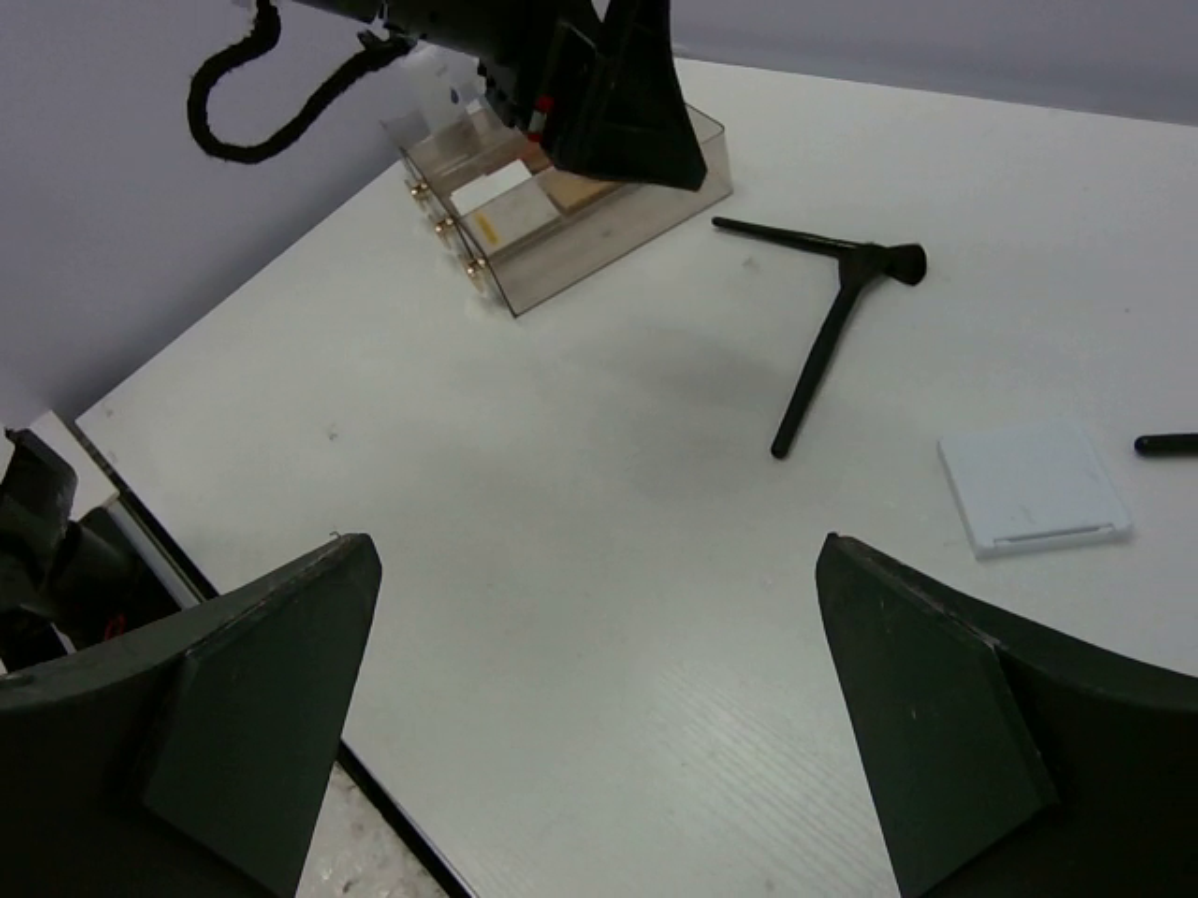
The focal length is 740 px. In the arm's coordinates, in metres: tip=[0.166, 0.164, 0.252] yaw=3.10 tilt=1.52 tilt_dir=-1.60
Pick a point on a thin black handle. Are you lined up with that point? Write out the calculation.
Thin black handle: at (833, 326)
Spot straight below the gripper: (745, 816)
Offset right in the image ≈ 0.096 m
Offset up in the image ≈ 0.295 m
Image right, in the arm's axes = (cos(yaw), sin(yaw)) = (cos(3.10), sin(3.10)) = (-0.999, 0.042)
Image up, in the arm's axes = (-sin(yaw), cos(yaw)) = (-0.042, -0.999)
Move = offset right * image right + offset up * image up = 0.096 * (-0.999, 0.042) + 0.295 * (-0.042, -0.999) = (-0.108, -0.291) m
Target = tip + move = (0.166, 0.164) + (-0.108, -0.291) = (0.058, -0.127) m
Distance to move = sqrt((-0.108)^2 + (-0.291)^2) = 0.310 m
Lined up (within 0.02 m)? 0.310 >= 0.02, so no
